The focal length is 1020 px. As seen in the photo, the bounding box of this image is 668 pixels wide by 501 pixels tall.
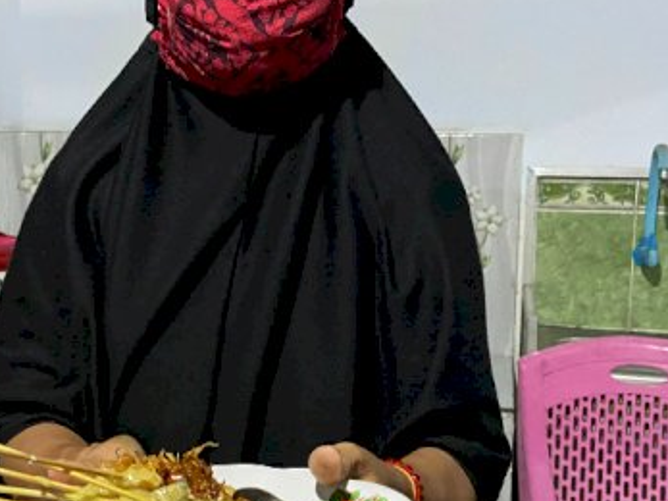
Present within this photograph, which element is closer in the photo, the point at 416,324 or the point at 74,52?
the point at 416,324

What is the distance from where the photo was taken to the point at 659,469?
1.98 metres

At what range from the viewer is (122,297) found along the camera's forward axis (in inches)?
41.6

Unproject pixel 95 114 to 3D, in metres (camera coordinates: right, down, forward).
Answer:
(-0.27, -0.15, 1.14)

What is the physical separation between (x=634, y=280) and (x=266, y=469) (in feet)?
5.46

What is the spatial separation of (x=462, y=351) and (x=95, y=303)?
1.27ft

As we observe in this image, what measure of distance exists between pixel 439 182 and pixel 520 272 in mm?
1420

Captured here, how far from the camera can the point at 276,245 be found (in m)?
1.07

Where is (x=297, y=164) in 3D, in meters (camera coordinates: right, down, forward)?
(-0.04, -0.09, 1.10)

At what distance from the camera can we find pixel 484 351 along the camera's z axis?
1.06 metres

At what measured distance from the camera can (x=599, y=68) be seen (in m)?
2.44

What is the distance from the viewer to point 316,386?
1036 mm

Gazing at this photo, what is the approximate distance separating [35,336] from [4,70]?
71.5 inches

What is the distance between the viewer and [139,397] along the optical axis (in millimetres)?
1062

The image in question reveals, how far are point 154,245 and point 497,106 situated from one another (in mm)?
1563

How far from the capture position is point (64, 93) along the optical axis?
2671mm

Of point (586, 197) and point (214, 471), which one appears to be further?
point (586, 197)

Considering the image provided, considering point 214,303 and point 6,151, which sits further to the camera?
point 6,151

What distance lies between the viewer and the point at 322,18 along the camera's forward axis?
104 cm

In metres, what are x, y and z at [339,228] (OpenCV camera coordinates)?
(0.01, -0.02, 1.08)

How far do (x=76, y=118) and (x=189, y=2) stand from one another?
176cm
